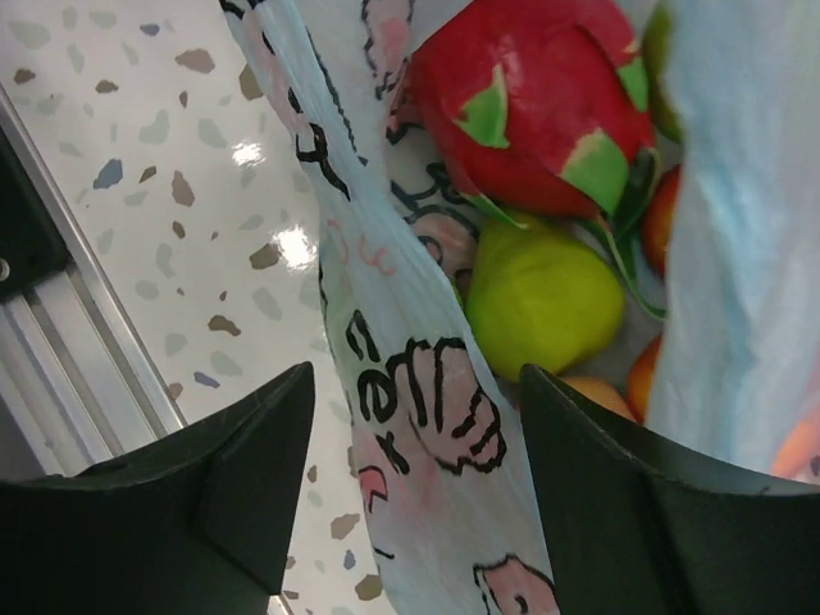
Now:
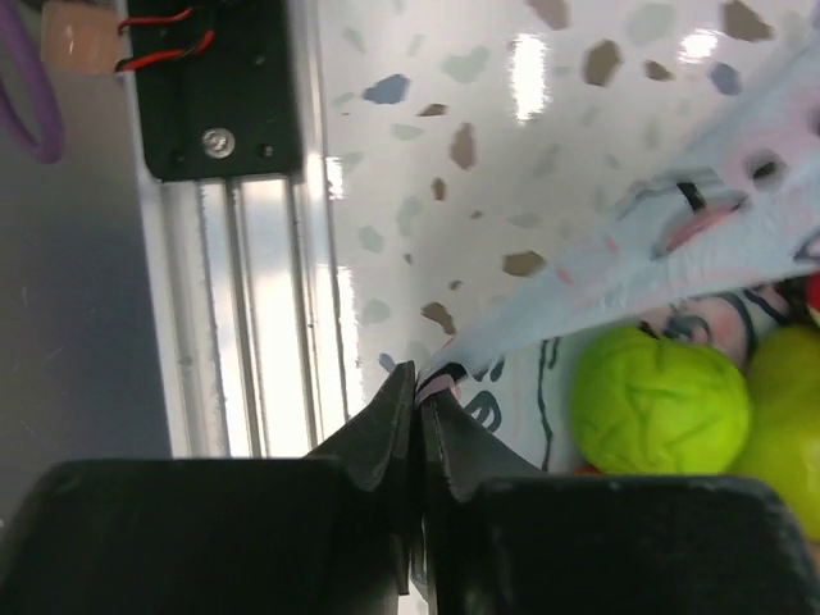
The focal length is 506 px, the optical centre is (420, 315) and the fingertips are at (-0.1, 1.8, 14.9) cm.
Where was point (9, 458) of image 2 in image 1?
out of view
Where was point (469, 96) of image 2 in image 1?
[168, 151]
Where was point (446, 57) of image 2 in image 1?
[139, 130]
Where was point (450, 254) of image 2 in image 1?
[209, 274]
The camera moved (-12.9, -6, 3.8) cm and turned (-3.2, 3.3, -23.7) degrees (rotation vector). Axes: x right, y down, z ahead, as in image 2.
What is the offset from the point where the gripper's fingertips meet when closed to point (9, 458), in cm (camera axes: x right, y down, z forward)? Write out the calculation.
In image 1: out of view, so can't triangulate
Estimated depth ~ 25.4 cm
Right of the camera ~ -21.0 cm
Down from the camera ~ 7.3 cm
From the fingertips = (right, down, depth) - fingertips = (-21.0, 7.3, 25.4) - (-0.1, 1.8, 14.9) = (-20.9, 5.5, 10.5) cm
Between the fingers? no
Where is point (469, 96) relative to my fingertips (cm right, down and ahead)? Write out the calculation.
In image 1: (168, 151)
Lens distortion: small
Without the rotation = (168, 151) rotated by (3.2, -3.3, 23.7) degrees = (223, 16)
Disparity in x = 223 - 469 = -246 px
Pixels from centre = 223 - 420 = -197 px
Depth = (focal length * move right - pixels from centre * move ahead) / disparity = (506 * (-12.9) - (-197) * 3.8) / (-246) = (-6527.4 - (-748.6)) / (-246) = -5778.8 / (-246) = 23.5 cm
Right of the camera = (x - centre x) * depth / focal length = (469 - 420) * 23.5 / 506 = 2.3 cm
Down from the camera = (y - centre y) * depth / focal length = (96 - 315) * 23.5 / 506 = -10.2 cm
From the fingertips = (right, down, depth) - fingertips = (2.3, -10.2, 23.5) - (-0.1, 1.8, 14.9) = (2.4, -12.0, 8.6) cm
Between the fingers? no
